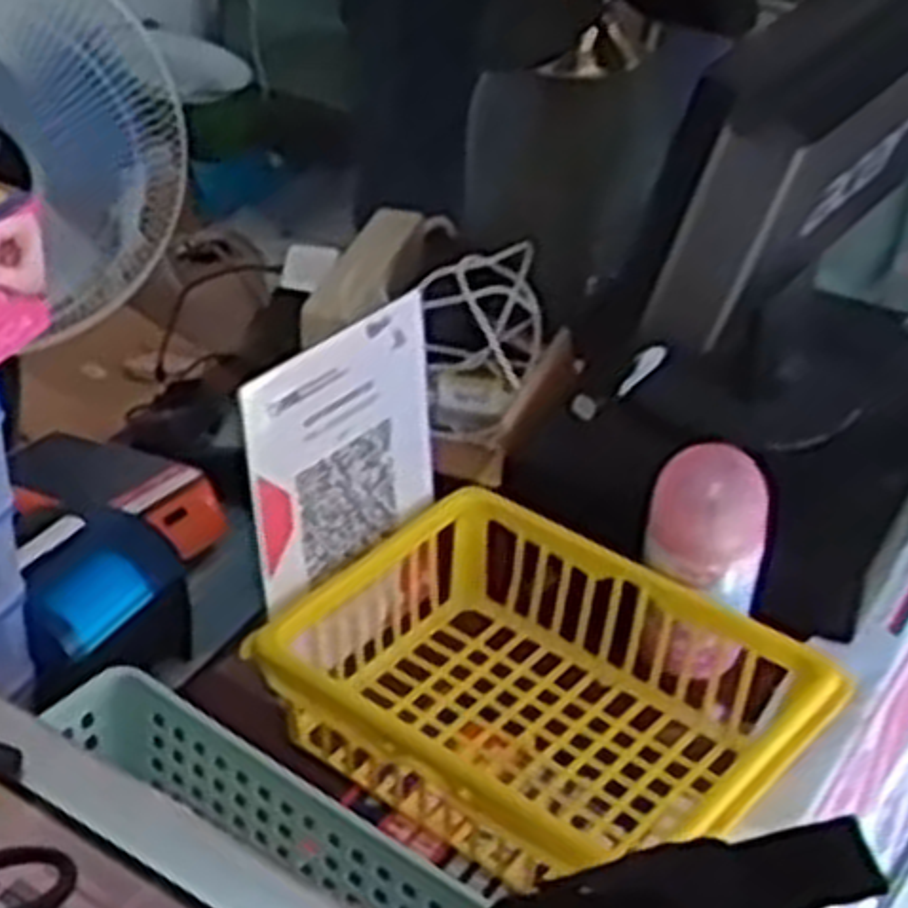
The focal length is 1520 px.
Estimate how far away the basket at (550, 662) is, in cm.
83.0
